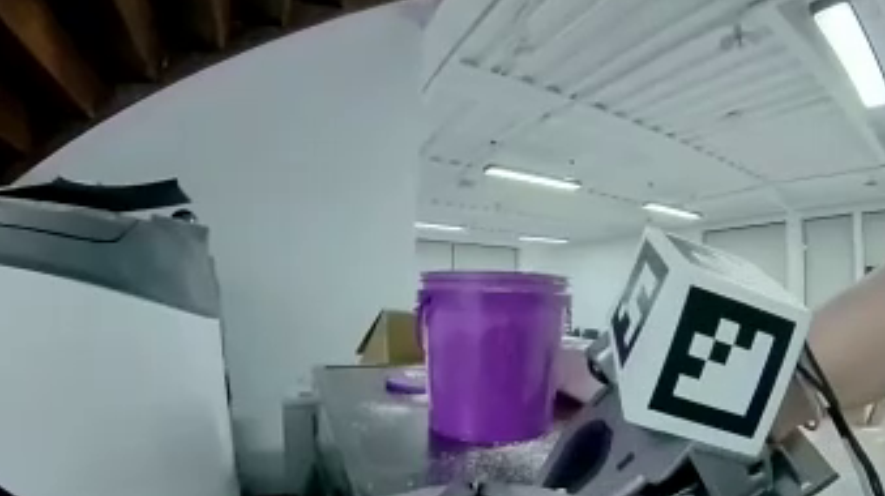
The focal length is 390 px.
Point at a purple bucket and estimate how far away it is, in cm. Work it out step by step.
Position in the image: (489, 353)
Endpoints: (426, 360), (557, 360)
Size in pixels = 557 - 426 = 131 px
True size ≈ 13.3 cm
Distance from the camera = focal length · true size / size in pixels = 390 · 13.3 / 131 = 39.6 cm
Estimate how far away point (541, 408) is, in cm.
39.6
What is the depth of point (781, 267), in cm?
511.0
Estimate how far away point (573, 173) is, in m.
4.663
